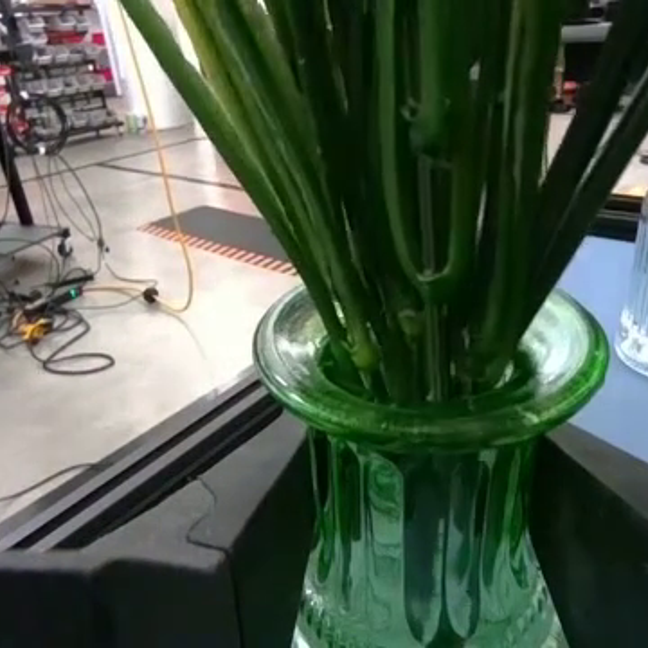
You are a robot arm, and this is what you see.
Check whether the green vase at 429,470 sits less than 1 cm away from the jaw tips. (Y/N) N
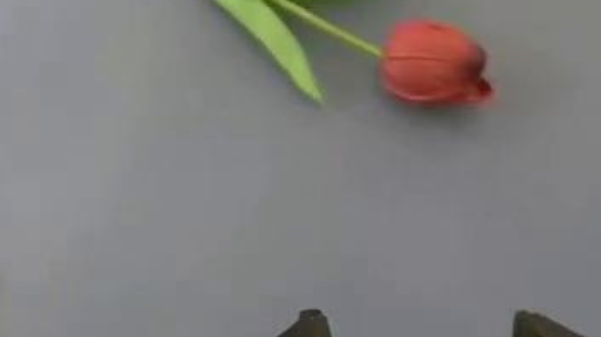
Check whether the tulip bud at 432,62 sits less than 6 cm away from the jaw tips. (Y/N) N
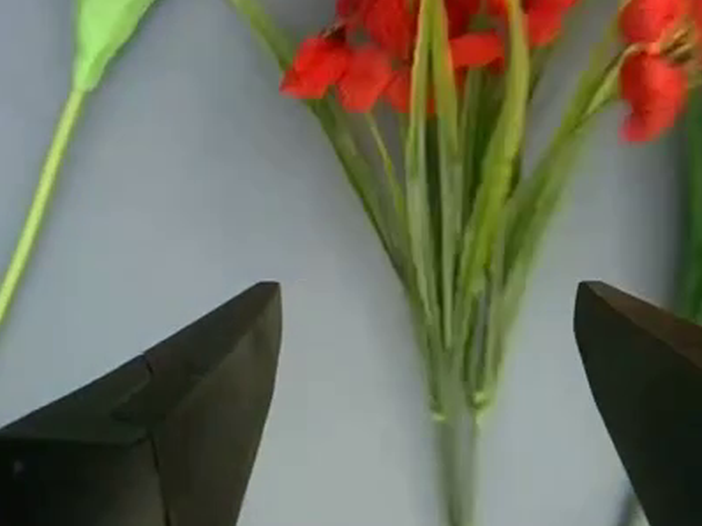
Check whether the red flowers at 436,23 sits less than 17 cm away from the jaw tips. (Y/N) Y
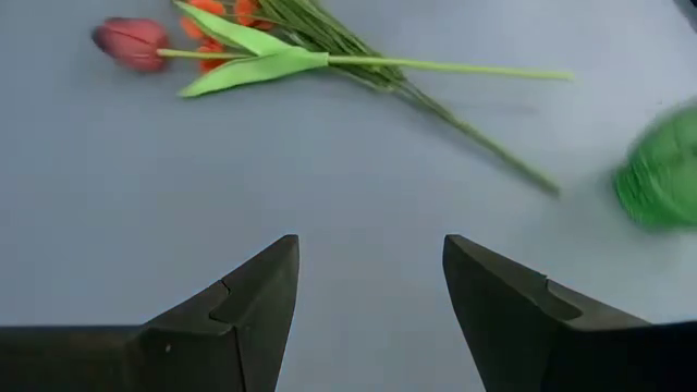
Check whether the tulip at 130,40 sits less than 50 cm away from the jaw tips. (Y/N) Y
